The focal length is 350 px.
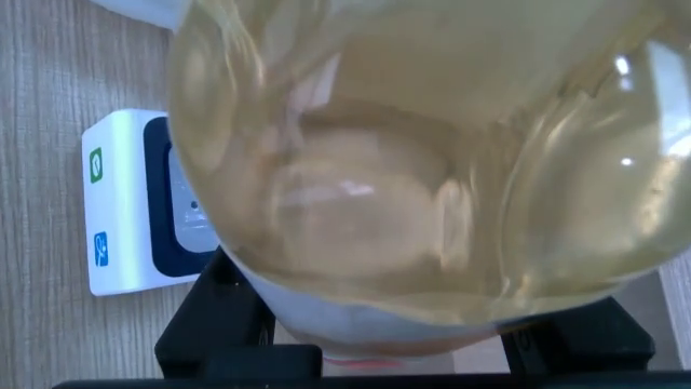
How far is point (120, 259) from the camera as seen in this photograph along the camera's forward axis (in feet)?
0.633

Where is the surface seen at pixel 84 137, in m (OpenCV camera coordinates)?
(-0.152, -0.032, 0.205)

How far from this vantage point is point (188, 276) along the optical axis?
0.216 metres

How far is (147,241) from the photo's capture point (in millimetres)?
205

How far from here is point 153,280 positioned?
20.3cm

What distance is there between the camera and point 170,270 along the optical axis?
0.210 m

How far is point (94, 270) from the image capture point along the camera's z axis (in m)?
0.197

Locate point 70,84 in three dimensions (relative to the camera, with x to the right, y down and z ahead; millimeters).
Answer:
(-160, -63, 204)

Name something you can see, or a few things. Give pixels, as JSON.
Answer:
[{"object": "scanner", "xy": [140, 216]}, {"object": "bottle", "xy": [432, 162]}]

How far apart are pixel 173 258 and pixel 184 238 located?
0.54 inches

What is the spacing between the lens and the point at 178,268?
0.703 ft

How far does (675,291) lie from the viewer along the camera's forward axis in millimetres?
183
